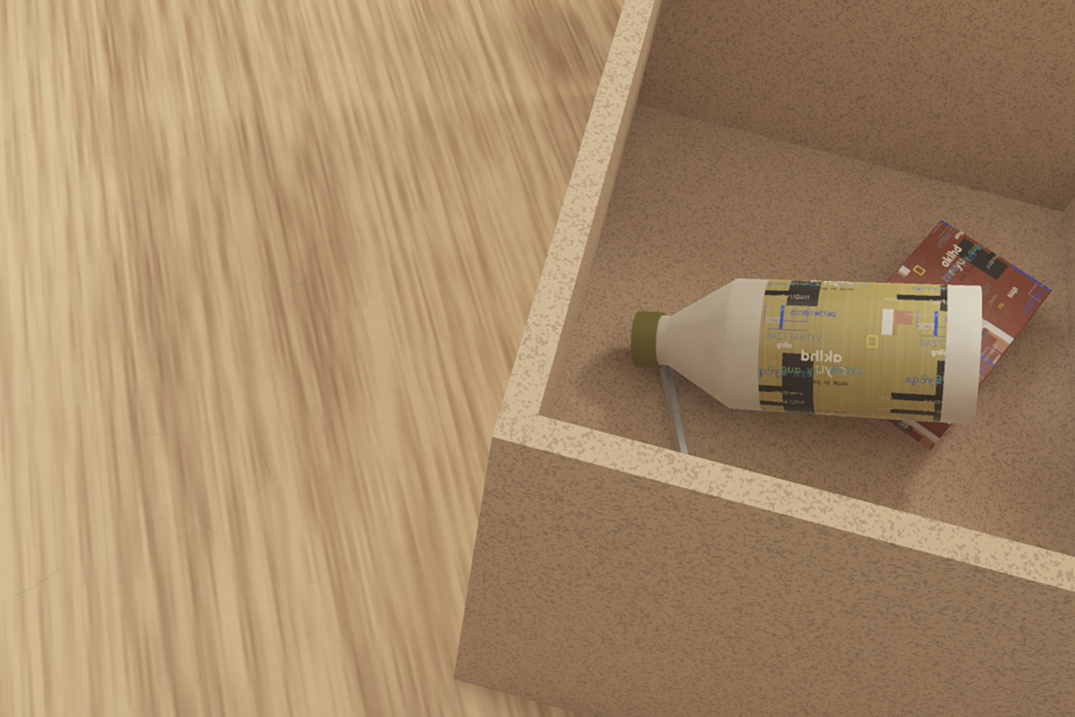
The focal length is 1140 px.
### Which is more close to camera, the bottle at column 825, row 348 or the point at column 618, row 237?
the bottle at column 825, row 348

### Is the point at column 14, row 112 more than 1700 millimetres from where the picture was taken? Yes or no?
no

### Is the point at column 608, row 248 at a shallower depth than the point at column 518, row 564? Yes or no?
no

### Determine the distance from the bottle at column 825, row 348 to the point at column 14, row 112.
484 millimetres

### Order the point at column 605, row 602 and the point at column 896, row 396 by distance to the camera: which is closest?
the point at column 605, row 602

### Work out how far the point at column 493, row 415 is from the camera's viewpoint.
594 millimetres

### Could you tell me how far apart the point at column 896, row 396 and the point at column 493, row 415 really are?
200 millimetres

